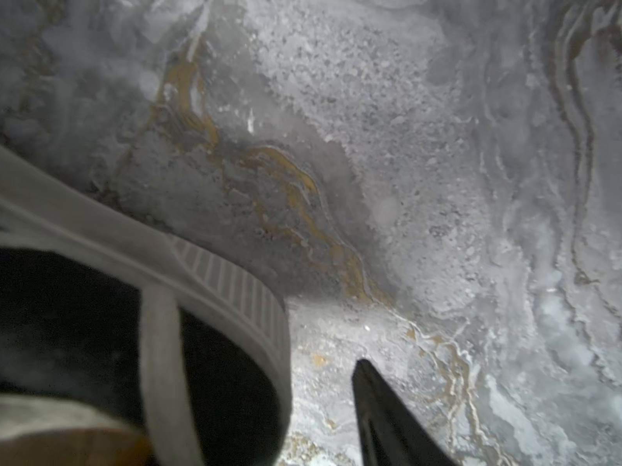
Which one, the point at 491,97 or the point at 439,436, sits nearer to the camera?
the point at 491,97

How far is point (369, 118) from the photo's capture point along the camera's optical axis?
0.348 feet

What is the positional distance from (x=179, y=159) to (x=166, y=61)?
3.1cm

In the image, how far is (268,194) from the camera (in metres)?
0.105

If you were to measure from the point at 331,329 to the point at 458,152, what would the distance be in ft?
0.303

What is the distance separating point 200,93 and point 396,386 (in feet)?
0.515

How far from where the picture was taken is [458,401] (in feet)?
0.505

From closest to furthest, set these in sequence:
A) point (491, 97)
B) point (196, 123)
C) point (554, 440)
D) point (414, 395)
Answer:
point (196, 123)
point (491, 97)
point (414, 395)
point (554, 440)

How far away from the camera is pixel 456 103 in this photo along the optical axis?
11.3 centimetres

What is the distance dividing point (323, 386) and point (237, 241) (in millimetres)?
82

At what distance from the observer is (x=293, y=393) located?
0.429 feet

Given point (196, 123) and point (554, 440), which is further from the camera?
point (554, 440)

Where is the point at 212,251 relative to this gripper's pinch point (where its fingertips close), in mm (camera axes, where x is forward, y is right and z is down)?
(9, -32, -42)

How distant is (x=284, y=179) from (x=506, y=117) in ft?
0.320

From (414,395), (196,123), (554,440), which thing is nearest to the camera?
(196,123)

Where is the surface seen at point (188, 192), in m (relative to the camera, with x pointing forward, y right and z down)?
(0.098, -0.048, -0.015)

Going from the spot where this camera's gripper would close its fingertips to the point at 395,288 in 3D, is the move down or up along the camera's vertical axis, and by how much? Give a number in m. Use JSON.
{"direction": "up", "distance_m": 0.025}

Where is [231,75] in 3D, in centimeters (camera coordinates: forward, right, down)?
(9.1, -2.9, -5.4)

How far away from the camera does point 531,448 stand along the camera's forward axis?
17.5 cm

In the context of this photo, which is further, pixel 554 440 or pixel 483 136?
pixel 554 440

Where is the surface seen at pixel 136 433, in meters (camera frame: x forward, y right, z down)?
(0.062, -0.044, 0.047)

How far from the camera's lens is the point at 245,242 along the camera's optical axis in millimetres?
107

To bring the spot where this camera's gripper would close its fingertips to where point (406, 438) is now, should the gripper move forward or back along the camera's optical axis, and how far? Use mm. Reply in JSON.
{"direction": "back", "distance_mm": 31}

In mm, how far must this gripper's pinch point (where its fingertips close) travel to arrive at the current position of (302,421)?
58

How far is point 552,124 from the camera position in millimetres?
124

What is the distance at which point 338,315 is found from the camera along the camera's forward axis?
125 mm

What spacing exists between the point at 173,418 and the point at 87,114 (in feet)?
0.316
